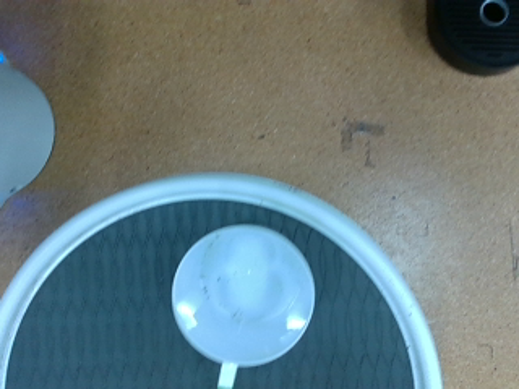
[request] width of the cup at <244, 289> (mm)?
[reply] Looks like 72 millimeters.
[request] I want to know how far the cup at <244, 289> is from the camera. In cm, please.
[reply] Maybe 32.3 centimeters.
